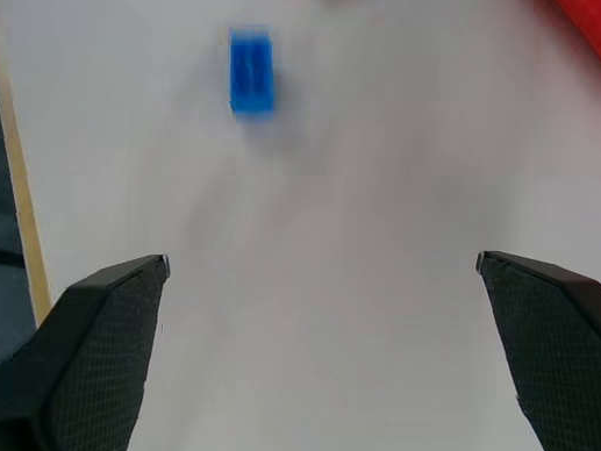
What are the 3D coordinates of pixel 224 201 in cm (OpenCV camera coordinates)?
(-2.7, -0.9, 16.8)

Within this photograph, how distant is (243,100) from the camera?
16.7cm

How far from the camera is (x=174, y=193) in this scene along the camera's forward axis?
16.9 centimetres

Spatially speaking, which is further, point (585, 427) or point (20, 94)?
point (20, 94)

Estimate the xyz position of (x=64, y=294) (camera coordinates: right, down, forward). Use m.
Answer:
(-0.038, 0.011, 0.073)

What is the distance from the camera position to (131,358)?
0.08 m

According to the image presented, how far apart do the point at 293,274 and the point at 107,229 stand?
6.9 cm

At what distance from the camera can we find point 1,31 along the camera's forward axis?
0.634ft

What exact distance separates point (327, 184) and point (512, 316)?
9.3 centimetres

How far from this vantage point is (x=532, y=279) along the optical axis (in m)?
0.08

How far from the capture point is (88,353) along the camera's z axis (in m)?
0.06

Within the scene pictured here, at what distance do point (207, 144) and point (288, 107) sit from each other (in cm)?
3.5

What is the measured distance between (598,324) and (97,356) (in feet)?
0.24

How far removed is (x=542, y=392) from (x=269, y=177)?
0.387 feet

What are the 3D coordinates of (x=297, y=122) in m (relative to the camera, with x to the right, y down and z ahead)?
(-0.001, -0.040, 0.180)

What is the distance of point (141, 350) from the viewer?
8.5cm

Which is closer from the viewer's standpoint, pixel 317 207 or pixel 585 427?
pixel 585 427

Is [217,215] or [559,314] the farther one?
[217,215]

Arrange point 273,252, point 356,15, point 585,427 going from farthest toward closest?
point 356,15
point 273,252
point 585,427

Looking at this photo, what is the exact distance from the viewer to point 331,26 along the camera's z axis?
0.651ft

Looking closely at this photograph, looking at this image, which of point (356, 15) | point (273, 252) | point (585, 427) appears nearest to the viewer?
point (585, 427)

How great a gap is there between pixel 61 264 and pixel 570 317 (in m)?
0.15

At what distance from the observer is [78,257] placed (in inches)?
6.30
